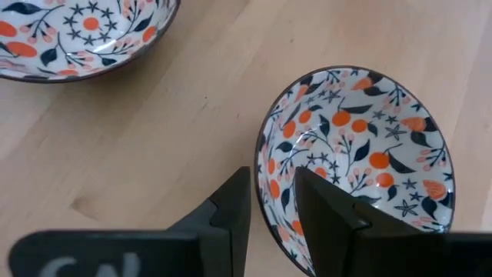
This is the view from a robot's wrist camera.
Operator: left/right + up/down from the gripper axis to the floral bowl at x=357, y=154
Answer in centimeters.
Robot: 7.3 cm right, 2.1 cm down
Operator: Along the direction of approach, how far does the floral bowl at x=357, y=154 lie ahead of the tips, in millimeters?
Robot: 76 mm
